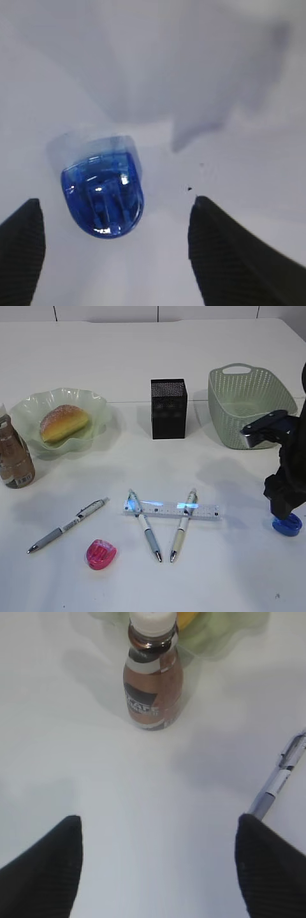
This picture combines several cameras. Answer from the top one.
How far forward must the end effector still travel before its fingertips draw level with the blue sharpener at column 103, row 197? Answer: 2.6 centimetres.
